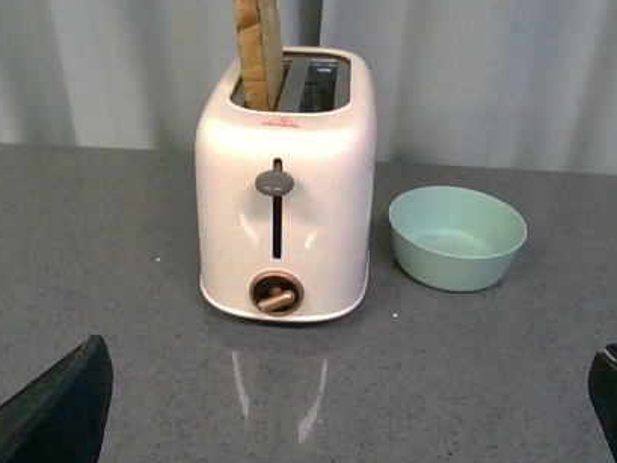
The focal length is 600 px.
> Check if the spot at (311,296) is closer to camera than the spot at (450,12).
Yes.
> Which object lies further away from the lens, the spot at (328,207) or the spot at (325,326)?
The spot at (325,326).
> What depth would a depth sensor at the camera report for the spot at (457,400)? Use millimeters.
~413 millimetres.
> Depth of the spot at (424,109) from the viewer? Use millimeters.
~715 millimetres.
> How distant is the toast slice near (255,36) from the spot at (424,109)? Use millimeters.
~339 millimetres.
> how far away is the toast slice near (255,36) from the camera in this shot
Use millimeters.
~425 millimetres.
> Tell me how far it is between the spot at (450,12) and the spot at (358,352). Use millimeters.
~394 millimetres.
